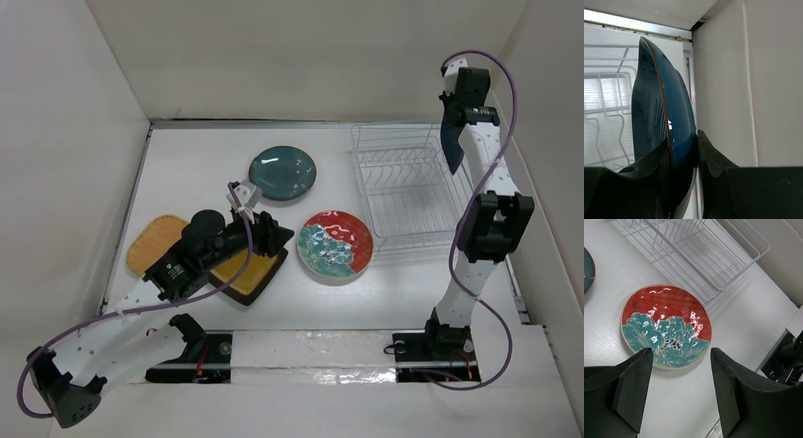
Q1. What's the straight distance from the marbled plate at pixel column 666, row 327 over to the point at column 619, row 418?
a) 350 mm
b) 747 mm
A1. a

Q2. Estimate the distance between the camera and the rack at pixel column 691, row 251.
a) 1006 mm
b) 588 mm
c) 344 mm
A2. b

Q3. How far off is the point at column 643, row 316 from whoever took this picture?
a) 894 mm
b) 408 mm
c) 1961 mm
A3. b

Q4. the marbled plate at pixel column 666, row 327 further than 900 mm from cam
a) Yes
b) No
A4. b

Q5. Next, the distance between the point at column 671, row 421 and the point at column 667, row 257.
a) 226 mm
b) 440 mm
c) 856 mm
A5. b

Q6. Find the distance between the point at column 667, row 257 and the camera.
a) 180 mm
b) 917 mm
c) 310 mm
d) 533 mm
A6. d

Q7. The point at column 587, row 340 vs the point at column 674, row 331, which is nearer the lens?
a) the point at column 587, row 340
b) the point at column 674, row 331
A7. a

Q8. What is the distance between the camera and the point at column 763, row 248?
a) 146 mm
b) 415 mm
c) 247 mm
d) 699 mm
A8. d

